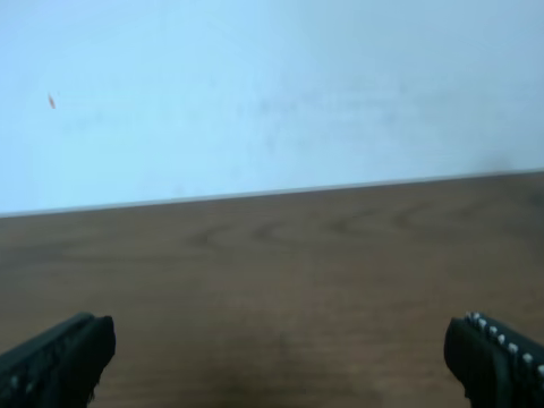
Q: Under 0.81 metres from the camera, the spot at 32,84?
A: Yes.
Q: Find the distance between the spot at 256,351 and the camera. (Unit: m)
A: 0.368 metres.
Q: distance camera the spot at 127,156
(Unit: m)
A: 0.545 metres.
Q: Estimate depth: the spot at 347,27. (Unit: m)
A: 0.486 metres.
